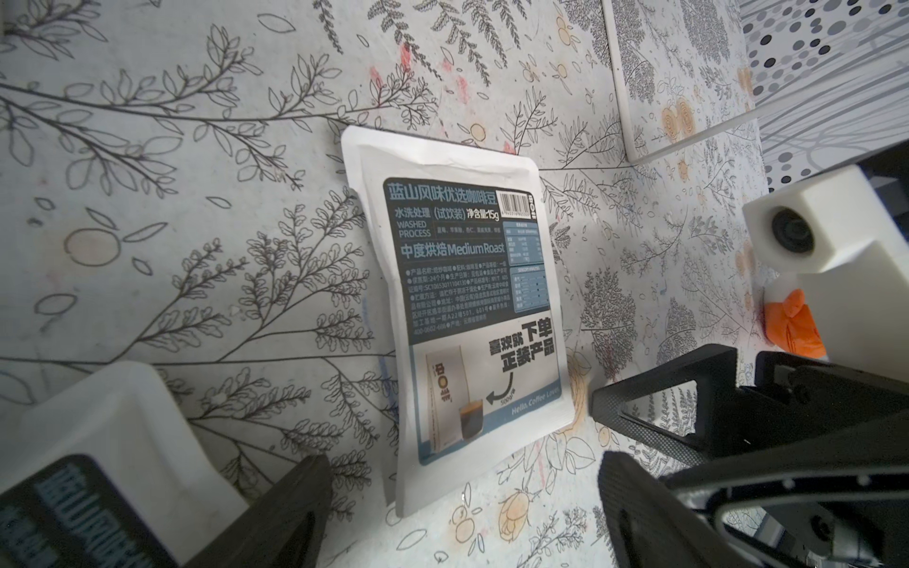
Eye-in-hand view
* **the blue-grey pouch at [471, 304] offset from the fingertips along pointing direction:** 0.04 meters
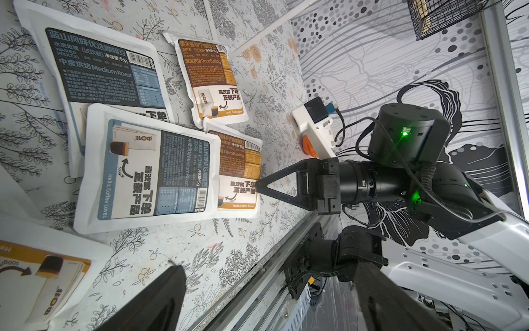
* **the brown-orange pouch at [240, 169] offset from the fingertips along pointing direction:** 0.17 meters
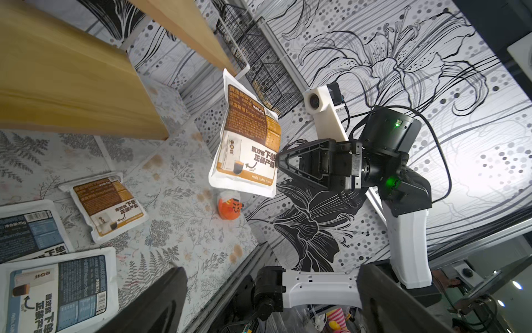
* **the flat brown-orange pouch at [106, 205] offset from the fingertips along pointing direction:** 0.21 meters
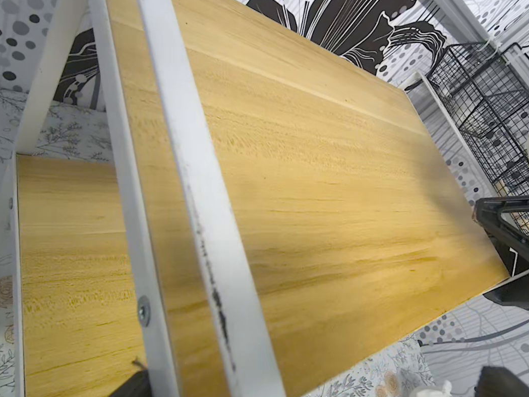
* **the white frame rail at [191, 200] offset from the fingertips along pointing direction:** 0.01 meters
